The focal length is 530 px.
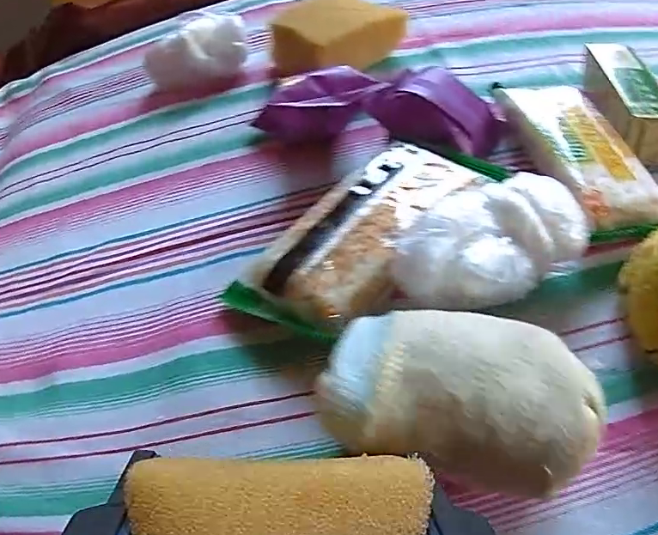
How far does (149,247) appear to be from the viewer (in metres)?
0.241

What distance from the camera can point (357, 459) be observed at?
9.5 cm

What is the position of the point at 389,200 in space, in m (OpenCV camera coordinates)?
(0.024, -0.026, 0.206)

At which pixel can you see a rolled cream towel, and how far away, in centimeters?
(459, 397), 11.9 centimeters

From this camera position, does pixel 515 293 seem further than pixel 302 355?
No

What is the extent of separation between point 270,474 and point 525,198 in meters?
0.136

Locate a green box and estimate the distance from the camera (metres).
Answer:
[631, 100], 0.219 metres

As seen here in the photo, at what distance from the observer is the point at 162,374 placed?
19.6 centimetres

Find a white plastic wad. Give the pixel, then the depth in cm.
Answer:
[493, 234], 17.2 cm

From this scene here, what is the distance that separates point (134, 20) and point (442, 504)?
18.31 inches

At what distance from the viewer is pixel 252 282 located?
0.202 meters

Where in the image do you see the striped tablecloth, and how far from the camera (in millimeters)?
[108,272], 236 millimeters

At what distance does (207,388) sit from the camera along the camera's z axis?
0.189 meters

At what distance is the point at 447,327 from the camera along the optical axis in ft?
0.437

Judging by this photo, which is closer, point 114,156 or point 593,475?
point 593,475

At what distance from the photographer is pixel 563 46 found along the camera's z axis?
0.304 meters

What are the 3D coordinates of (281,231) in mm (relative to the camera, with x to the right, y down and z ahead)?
(-21, -16, 236)

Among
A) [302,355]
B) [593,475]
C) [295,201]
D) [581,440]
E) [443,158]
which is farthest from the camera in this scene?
[295,201]

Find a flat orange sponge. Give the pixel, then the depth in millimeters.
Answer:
[279,518], 85 millimeters

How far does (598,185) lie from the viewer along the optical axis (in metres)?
0.200

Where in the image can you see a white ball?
(192,50)

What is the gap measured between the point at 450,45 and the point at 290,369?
24.0 centimetres

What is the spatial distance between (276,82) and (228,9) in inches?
5.42
